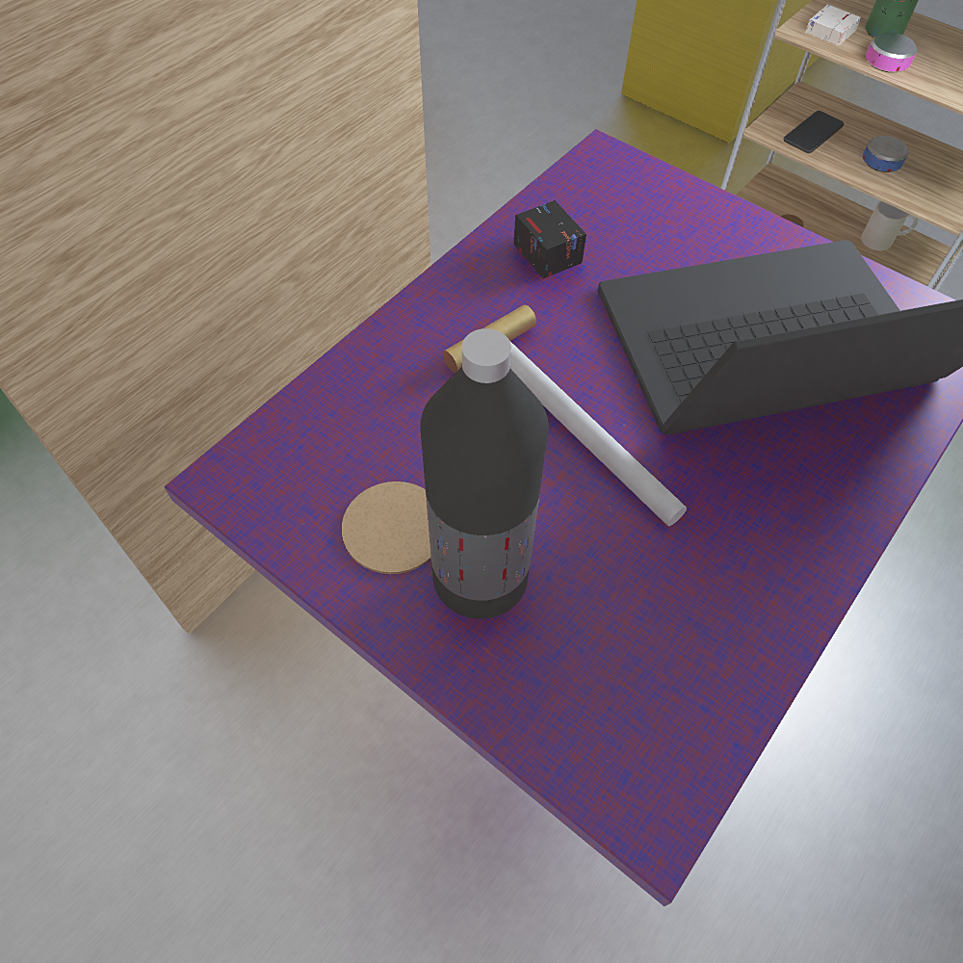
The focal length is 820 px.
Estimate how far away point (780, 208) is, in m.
2.022
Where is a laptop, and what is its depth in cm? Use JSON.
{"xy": [777, 368], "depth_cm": 71.7}
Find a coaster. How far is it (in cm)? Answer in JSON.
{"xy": [388, 528], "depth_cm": 78.0}
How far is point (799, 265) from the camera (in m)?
0.968
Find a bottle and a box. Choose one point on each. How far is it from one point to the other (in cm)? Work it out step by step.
Bottle: at (482, 479), depth: about 54.0 cm
Box: at (549, 239), depth: about 93.8 cm
Gap in the image plane: about 28.5 cm
Depth gap = 93.8 - 54.0 = 39.8 cm
Straight-line distance = sqrt(gap in the image plane^2 + depth gap^2) = sqrt(28.5^2 + 39.8^2) = 49.0 cm
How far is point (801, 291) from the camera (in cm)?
94.5
